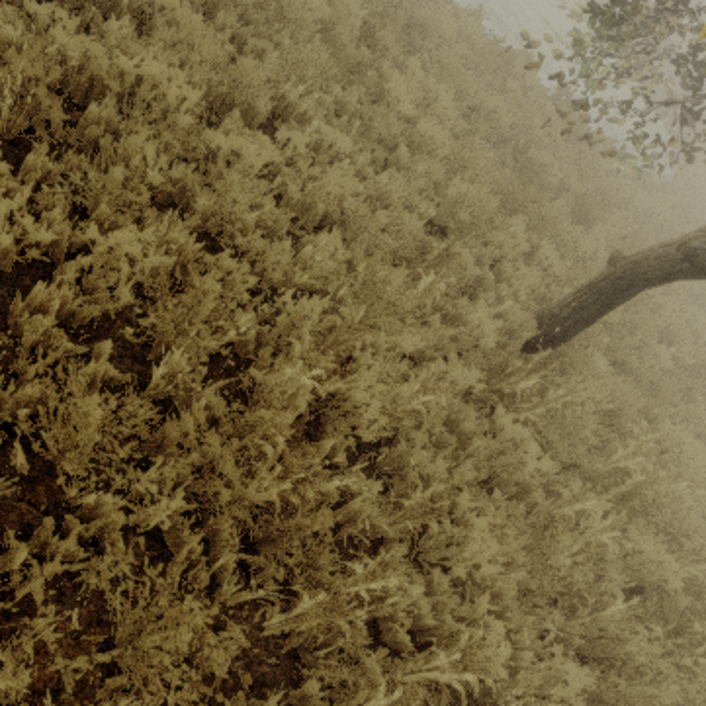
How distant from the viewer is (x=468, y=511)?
450 centimetres

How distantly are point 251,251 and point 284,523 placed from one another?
2.06 metres

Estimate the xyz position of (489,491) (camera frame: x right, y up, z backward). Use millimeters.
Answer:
(1181, -1184, -5591)

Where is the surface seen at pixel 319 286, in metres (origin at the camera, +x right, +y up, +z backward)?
(-0.27, 0.55, -5.02)

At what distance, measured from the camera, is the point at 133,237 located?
3.61 m

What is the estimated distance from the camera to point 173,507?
3177mm

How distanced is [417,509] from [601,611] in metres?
2.09

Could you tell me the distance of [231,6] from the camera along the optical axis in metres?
5.91

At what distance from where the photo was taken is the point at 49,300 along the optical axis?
3.49 m

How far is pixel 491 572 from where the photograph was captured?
13.9ft

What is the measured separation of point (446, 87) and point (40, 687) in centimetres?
760

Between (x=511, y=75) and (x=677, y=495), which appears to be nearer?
(x=677, y=495)

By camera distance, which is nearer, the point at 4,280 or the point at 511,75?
the point at 4,280

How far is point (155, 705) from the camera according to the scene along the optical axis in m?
2.92

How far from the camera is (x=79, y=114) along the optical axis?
449 centimetres

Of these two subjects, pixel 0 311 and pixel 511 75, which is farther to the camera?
pixel 511 75

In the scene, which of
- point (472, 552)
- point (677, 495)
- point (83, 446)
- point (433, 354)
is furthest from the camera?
point (677, 495)

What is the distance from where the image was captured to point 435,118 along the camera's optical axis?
778cm

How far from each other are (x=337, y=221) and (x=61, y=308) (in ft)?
9.32

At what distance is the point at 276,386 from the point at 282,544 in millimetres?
1021

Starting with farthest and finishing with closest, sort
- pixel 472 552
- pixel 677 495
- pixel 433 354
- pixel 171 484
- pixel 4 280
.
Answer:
1. pixel 677 495
2. pixel 433 354
3. pixel 472 552
4. pixel 4 280
5. pixel 171 484

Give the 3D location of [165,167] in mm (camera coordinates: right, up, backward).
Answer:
(-1349, 1342, -4356)

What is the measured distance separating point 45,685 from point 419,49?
9072 millimetres
